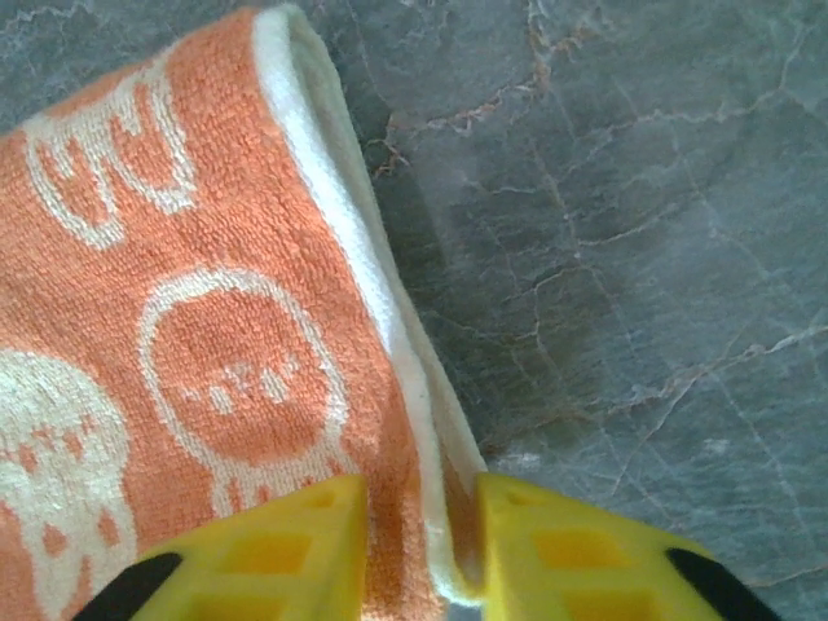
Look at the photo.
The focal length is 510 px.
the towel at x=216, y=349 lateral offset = 4.1 centimeters to the left
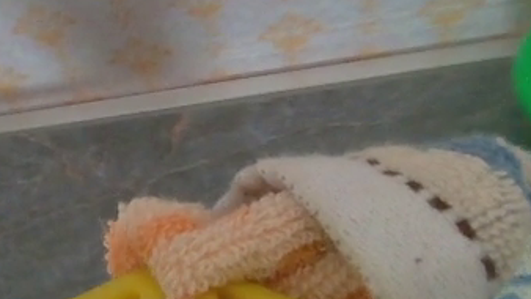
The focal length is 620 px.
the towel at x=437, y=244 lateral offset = 3.3 centimeters to the right
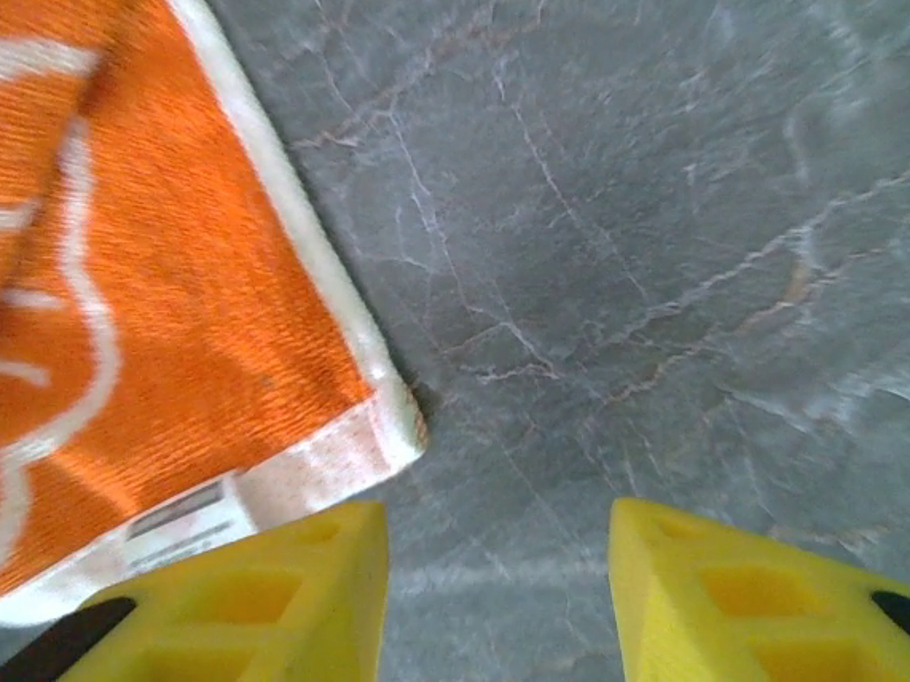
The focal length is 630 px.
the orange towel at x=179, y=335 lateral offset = 6.8 centimeters to the left
